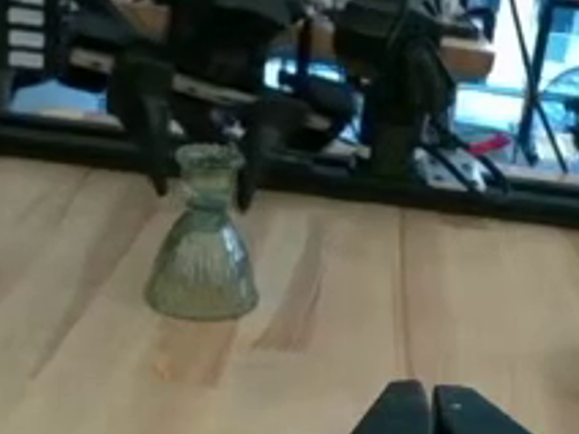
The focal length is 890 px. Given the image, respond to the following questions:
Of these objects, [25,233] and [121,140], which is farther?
[121,140]

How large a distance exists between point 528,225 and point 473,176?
6.6 cm

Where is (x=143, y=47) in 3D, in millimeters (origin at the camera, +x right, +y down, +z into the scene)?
(-87, -102, 561)

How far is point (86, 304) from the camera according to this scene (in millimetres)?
534

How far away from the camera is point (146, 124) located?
1.822ft

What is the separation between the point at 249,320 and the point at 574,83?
3487mm

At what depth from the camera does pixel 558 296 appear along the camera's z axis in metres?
0.615

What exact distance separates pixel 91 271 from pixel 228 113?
0.134 metres

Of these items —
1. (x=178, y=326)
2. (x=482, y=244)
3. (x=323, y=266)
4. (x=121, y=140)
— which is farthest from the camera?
(x=121, y=140)

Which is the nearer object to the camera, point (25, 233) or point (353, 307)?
point (353, 307)

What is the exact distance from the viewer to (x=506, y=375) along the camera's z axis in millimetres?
500

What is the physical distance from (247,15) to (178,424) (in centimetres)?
24.6

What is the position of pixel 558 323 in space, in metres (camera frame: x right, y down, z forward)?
(0.178, 0.070, 0.574)

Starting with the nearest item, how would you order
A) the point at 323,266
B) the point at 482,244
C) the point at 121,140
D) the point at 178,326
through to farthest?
1. the point at 178,326
2. the point at 323,266
3. the point at 482,244
4. the point at 121,140

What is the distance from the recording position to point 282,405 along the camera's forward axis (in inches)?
17.56

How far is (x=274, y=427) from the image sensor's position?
16.77 inches

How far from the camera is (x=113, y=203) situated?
0.708 metres

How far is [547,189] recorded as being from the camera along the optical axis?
80.2cm

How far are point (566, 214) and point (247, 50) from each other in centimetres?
35.7

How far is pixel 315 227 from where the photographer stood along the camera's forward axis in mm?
699

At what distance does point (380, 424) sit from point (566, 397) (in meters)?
0.424

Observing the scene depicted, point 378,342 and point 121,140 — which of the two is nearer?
point 378,342

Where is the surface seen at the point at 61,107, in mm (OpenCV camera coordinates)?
(-209, -100, 858)
